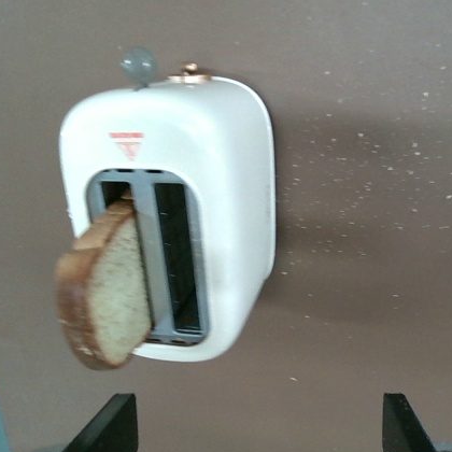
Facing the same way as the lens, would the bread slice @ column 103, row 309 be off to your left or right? left
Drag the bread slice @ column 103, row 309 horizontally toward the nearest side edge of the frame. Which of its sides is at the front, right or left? left
